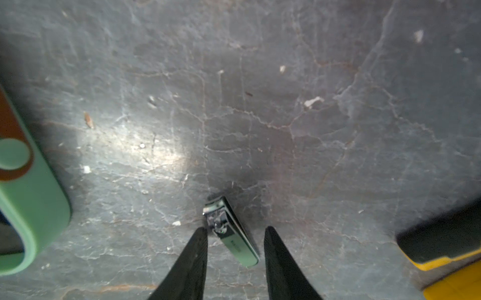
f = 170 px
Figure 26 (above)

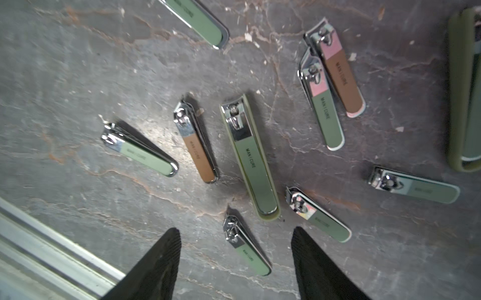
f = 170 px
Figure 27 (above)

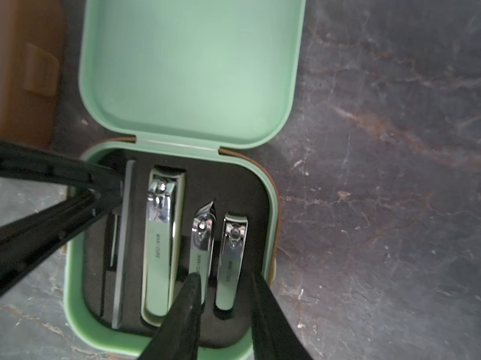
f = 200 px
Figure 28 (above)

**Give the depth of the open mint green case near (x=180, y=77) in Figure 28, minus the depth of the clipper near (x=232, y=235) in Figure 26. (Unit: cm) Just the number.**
2

